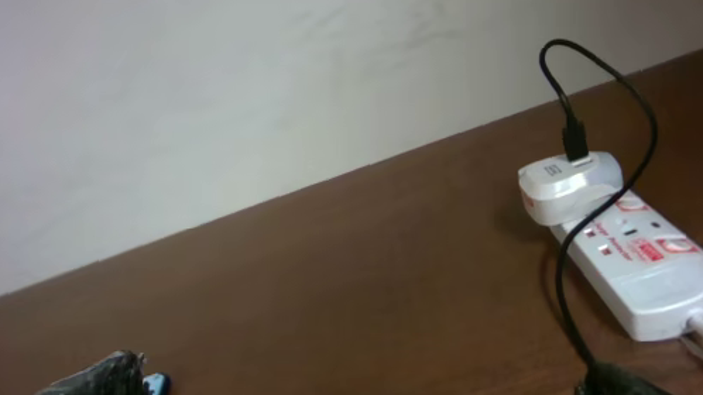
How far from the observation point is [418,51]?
1.874 ft

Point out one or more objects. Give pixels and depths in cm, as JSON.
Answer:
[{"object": "pale wall", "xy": [201, 85], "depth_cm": 58.0}, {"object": "adapter", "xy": [568, 184], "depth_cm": 33.0}]

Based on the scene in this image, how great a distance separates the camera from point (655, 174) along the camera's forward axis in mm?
393

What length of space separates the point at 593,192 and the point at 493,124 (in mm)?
288

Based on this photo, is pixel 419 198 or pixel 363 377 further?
pixel 419 198

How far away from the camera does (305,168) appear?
2.078ft

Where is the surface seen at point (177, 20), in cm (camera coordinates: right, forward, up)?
(-20.3, 54.6, 20.7)

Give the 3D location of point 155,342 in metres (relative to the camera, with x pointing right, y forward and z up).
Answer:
(-0.190, 0.447, -0.141)

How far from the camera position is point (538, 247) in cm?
36.5

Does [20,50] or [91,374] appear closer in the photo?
[91,374]

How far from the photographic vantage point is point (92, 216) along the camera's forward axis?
0.65 metres

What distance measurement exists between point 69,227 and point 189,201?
0.18 metres

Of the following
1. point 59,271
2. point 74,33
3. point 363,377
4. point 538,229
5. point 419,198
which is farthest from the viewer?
point 59,271

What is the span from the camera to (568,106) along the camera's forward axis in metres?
0.33

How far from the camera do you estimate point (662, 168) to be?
1.296ft

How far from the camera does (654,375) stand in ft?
0.79

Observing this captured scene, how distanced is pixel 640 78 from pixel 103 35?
2.157ft

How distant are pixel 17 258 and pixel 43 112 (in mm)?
240
